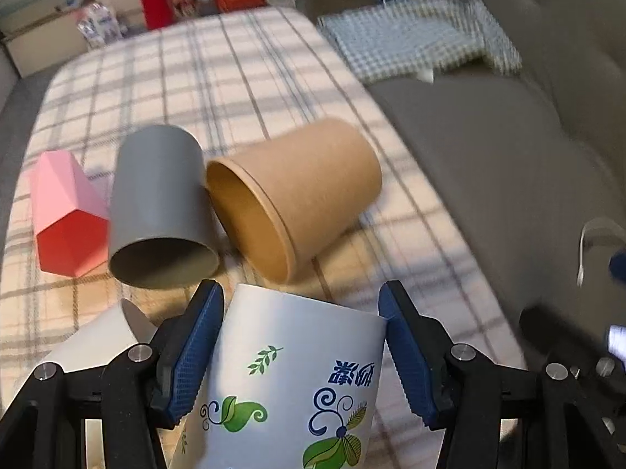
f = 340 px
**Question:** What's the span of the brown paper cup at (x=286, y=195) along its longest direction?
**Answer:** 4.6 inches

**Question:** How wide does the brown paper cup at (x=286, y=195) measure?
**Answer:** 2.9 inches

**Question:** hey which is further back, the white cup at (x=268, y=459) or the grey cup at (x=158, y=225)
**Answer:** The grey cup

